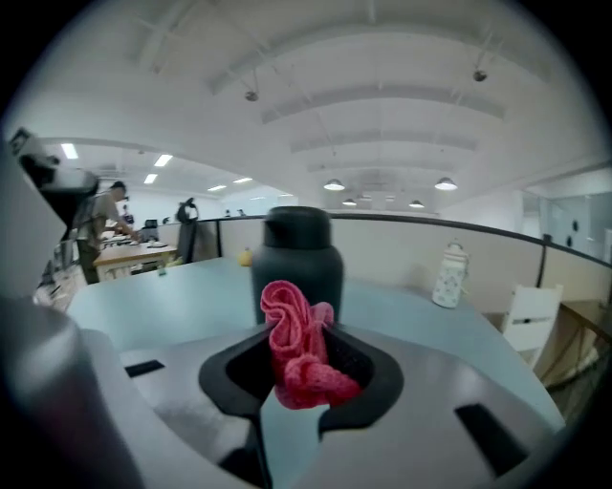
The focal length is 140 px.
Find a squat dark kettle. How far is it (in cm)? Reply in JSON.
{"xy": [298, 261], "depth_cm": 15.3}
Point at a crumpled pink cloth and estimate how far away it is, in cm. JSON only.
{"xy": [301, 352], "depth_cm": 7.6}
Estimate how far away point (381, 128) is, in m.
2.770
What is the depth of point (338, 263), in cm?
16.7
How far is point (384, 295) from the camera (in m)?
0.412
